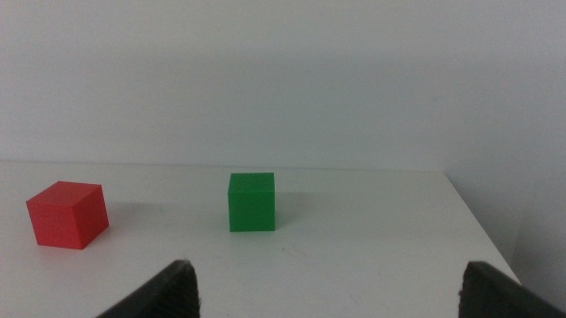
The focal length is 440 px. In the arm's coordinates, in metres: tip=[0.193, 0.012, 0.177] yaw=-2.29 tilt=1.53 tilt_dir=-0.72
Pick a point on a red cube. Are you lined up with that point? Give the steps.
Red cube: pixel (67, 210)
Spot straight below the gripper: below the image
Error right in the image ≈ -0.240 m
Error up in the image ≈ 0.291 m
Image right, in the arm's axes = (cos(yaw), sin(yaw)) = (cos(-2.29), sin(-2.29)) = (-0.659, -0.752)
Image up, in the arm's axes = (-sin(yaw), cos(yaw)) = (0.752, -0.659)
Move = error right × image right + error up × image up = -0.240 × (-0.659, -0.752) + 0.291 × (0.752, -0.659) = (0.377, -0.011) m
Goal = tip + move = (0.193, 0.012) + (0.377, -0.011) = (0.570, 0.001) m
Distance to move = √(0.377² + (-0.011)²) = 0.377 m
Lined up (within 0.02 m)? 0.377 ≥ 0.02, so no
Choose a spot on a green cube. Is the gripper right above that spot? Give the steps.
Green cube: pixel (252, 186)
Spot straight below the gripper: below the image
Error right in the image ≈ -0.064 m
Error up in the image ≈ 0.348 m
Image right, in the arm's axes = (cos(yaw), sin(yaw)) = (cos(-2.29), sin(-2.29)) = (-0.659, -0.752)
Image up, in the arm's axes = (-sin(yaw), cos(yaw)) = (0.752, -0.659)
Move = error right × image right + error up × image up = -0.064 × (-0.659, -0.752) + 0.348 × (0.752, -0.659) = (0.304, -0.181) m
Goal = tip + move = (0.193, 0.012) + (0.304, -0.181) = (0.497, -0.169) m
Distance to move = √(0.304² + (-0.181)²) = 0.354 m
Lined up (within 0.02 m)? 0.354 ≥ 0.02, so no
